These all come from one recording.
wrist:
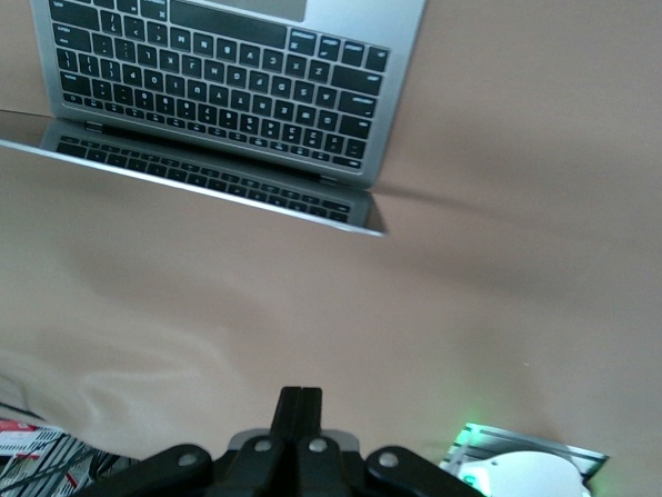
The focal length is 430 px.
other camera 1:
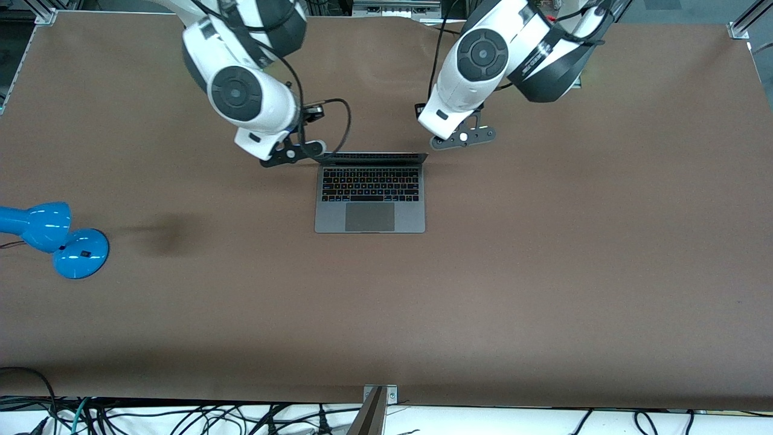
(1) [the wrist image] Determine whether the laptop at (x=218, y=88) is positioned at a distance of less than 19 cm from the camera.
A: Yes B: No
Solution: B
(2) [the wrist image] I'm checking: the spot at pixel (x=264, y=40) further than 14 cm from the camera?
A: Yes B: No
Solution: A
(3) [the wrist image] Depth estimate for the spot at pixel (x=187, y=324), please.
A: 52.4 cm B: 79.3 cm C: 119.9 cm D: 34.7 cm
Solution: A
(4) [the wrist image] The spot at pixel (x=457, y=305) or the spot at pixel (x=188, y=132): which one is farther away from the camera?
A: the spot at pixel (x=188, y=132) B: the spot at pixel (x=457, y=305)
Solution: B
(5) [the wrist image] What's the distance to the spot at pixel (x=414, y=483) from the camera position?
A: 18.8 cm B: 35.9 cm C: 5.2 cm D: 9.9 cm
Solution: D
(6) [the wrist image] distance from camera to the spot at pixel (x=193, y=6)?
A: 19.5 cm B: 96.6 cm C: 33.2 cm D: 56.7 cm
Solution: C
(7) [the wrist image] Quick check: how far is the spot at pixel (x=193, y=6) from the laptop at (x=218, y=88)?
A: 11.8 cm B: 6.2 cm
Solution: B
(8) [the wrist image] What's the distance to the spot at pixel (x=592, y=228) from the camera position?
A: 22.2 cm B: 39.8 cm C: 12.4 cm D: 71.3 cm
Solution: B
